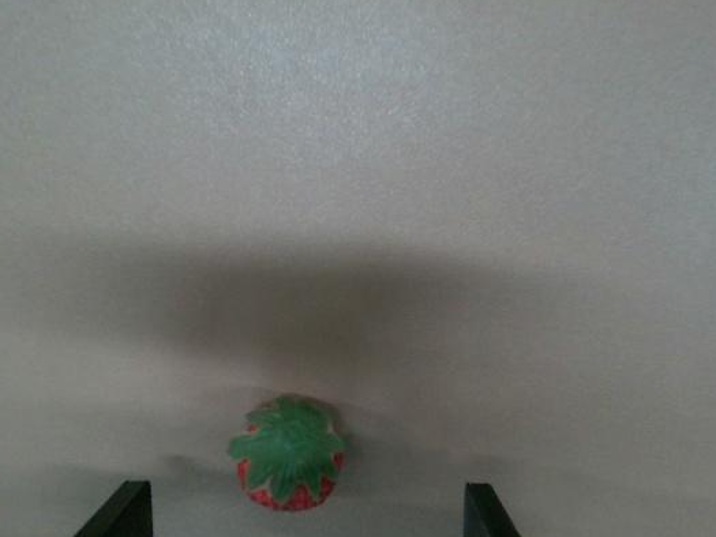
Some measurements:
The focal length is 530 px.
How far is the strawberry seen at column 291, row 451 from where the picture was taken? Answer: The picture puts the strawberry seen at column 291, row 451 at a depth of 14.0 centimeters.
Please compute the straight-line distance between the strawberry seen at column 291, row 451 and pixel column 508, row 108. Answer: The actual distance between the strawberry seen at column 291, row 451 and pixel column 508, row 108 is close to 11.2 centimeters.
How far from the camera would you say pixel column 394, row 454 is? Answer: Along the camera's viewing axis, pixel column 394, row 454 is 16.6 centimeters out.
how far is it pixel column 187, row 476 to pixel column 449, row 316 Answer: The estimated distance from pixel column 449, row 316 to pixel column 187, row 476 is 9.6 centimeters.
what depth is pixel column 508, row 108 at Answer: Along the camera's viewing axis, pixel column 508, row 108 is 15.0 centimeters out.
I'd like the distance from the camera to pixel column 373, row 183. Answer: The range from the camera to pixel column 373, row 183 is 15.1 centimeters.
